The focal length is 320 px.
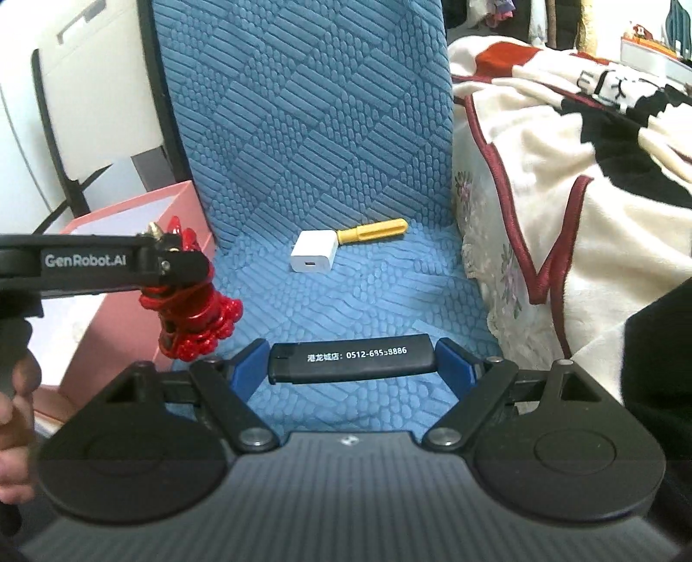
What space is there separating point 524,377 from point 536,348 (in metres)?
0.15

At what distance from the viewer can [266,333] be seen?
345 millimetres

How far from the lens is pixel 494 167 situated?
22.7 centimetres

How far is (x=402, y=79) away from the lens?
1.098 ft

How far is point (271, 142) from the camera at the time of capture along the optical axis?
38.8cm

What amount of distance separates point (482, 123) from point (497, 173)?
5.35 inches

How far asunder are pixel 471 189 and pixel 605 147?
19.1 centimetres

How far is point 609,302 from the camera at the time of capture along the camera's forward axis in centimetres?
13.7

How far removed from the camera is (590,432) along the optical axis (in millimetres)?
47

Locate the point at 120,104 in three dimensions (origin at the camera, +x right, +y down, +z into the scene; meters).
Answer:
(-0.364, -0.259, 0.360)

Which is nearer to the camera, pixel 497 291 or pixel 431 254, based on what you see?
pixel 497 291

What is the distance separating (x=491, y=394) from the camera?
73 millimetres

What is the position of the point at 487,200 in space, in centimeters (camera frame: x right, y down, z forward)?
(14.0, -7.0, 30.7)

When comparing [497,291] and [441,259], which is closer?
[497,291]

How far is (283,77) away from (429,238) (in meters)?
0.29

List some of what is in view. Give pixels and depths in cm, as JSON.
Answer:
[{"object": "blue seat cover", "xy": [346, 173], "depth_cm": 41.1}]

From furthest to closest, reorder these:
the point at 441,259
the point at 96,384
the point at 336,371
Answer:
the point at 441,259 > the point at 96,384 > the point at 336,371

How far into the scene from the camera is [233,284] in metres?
0.41
